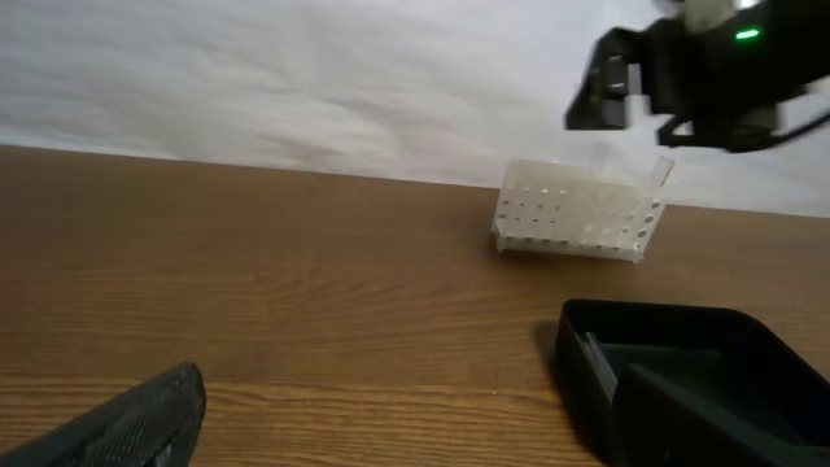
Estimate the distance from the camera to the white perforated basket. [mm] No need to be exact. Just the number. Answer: 468
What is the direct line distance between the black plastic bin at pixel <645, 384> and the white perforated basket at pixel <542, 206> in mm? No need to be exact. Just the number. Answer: 399
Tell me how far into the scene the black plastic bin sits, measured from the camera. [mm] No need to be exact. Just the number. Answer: 88
